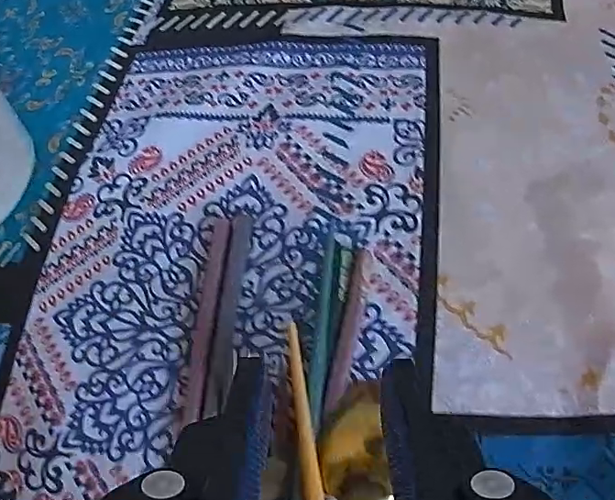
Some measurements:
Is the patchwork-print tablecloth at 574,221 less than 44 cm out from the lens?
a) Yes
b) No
a
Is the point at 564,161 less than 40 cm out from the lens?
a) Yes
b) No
a
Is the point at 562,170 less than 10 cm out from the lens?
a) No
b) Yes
a
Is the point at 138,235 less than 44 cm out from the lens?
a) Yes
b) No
a
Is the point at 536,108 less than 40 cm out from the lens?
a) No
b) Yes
b
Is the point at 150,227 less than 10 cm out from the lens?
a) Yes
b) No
b
